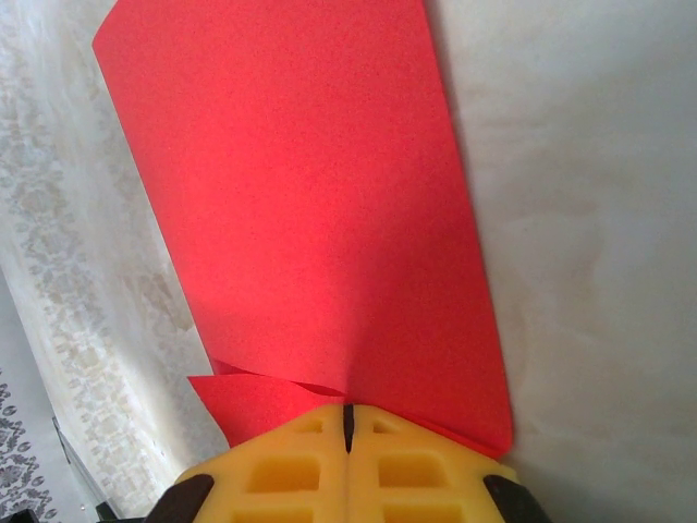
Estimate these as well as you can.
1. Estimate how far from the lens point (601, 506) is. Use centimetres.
~6.0 cm
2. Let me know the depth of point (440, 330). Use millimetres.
~71 mm
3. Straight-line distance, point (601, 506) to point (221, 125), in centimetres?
~9.9 cm
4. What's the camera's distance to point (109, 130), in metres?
~0.146 m
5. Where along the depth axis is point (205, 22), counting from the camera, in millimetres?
~89 mm
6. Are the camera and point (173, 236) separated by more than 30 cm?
no
